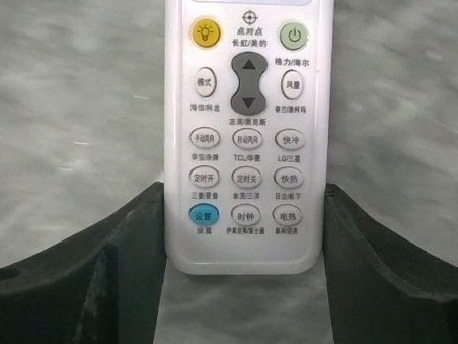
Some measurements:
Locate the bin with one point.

Bin not visible.

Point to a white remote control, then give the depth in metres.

(248, 78), 0.13 m

